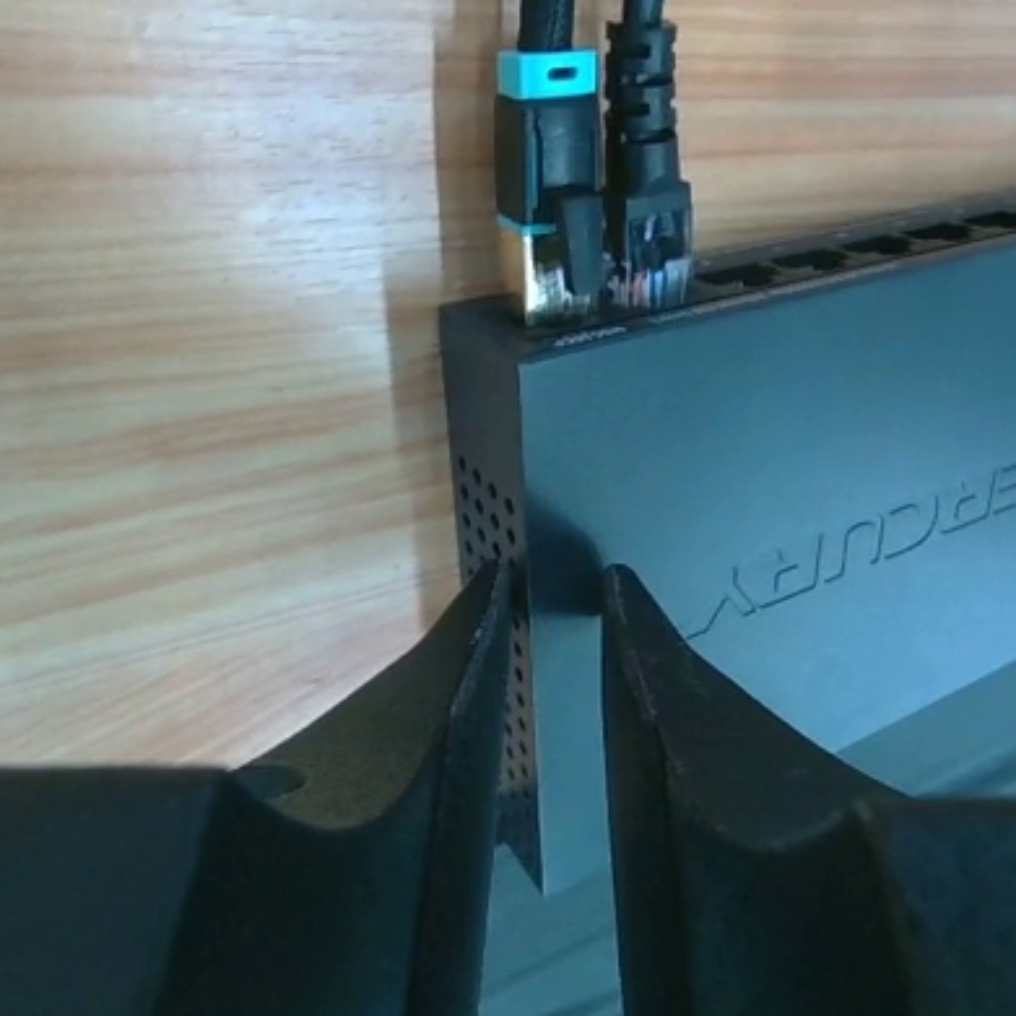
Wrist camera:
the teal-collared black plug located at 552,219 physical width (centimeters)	1.3
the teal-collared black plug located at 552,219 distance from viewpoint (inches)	5.1
